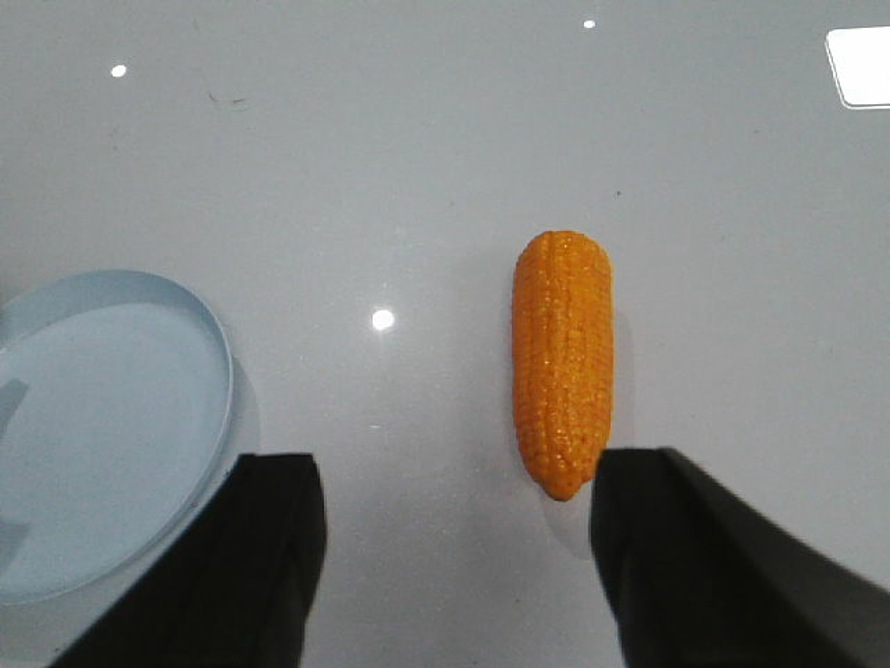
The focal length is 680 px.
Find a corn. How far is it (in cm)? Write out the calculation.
Location: (563, 347)
Edge pixels: (562, 231), (562, 500)
Size in the image = 500 − 231 = 269 px
Actual size ≈ 13.0 cm
Distance = focal length × actual size ÷ size in the image = 680 × 13.0 ÷ 269 = 32.9 cm
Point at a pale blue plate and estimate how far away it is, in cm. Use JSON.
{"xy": [116, 358], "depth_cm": 39.4}
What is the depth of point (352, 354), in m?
0.375
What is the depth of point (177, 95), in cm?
50.7
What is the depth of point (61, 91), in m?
0.529
